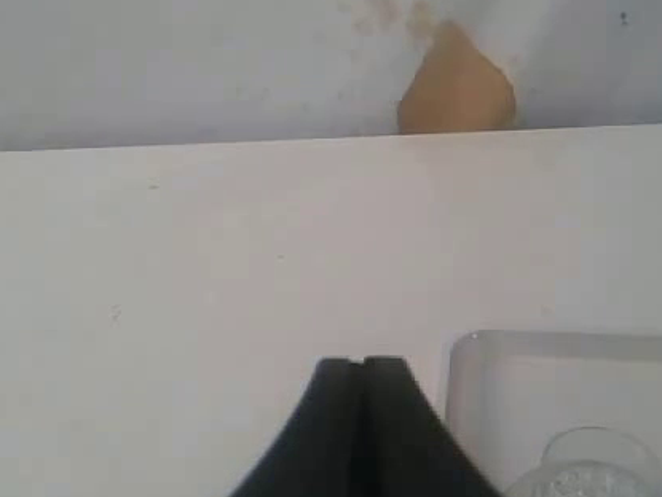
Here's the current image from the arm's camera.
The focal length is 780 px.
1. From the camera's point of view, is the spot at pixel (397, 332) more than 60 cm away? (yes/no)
no
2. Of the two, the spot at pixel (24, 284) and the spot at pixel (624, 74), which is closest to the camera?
spot at pixel (24, 284)
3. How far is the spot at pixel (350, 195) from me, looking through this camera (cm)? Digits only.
61.9
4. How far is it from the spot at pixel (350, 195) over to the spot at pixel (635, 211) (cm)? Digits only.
21.2
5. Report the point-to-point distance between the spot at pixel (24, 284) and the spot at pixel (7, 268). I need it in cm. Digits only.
3.2
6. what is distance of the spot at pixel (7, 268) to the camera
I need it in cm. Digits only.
57.5
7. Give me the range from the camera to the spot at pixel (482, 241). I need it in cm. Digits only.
54.3
